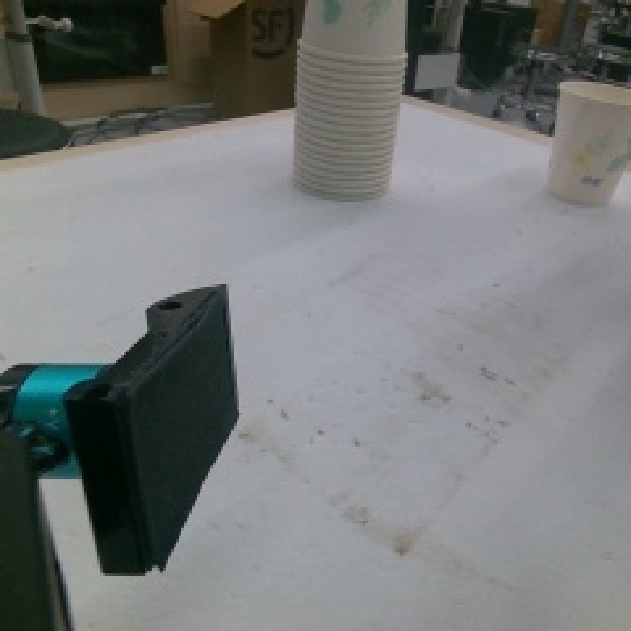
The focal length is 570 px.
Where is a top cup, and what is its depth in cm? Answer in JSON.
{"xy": [353, 27], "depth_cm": 34.4}
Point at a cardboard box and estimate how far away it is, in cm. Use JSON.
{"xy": [240, 59], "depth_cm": 249.3}
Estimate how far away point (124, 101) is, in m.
2.61
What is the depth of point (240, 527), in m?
0.18
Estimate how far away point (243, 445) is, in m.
0.20
